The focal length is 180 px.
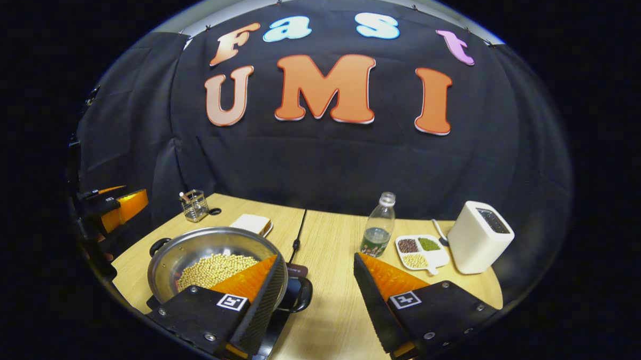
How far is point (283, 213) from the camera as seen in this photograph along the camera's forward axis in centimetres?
58.2

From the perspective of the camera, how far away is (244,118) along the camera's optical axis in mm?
580

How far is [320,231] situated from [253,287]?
432 mm

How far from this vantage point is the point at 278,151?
2.014ft

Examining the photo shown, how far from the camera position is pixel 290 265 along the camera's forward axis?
1.105 feet

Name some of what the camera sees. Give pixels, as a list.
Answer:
- pot [216,261]

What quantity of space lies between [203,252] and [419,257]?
19.76 inches

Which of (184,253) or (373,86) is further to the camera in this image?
(373,86)

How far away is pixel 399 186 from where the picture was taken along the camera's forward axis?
59.3cm

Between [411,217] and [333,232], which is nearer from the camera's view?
[333,232]

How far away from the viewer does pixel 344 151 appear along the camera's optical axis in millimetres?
582

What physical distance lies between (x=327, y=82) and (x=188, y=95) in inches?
26.48

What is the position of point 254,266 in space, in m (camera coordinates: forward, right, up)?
(0.114, -0.053, -0.079)

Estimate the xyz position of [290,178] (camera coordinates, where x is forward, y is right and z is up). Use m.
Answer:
(0.648, -0.115, 0.006)

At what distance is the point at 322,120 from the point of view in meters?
0.552

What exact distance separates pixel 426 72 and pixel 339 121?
409 mm

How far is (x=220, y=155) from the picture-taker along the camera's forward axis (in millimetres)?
655

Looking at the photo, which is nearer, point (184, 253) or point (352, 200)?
point (184, 253)
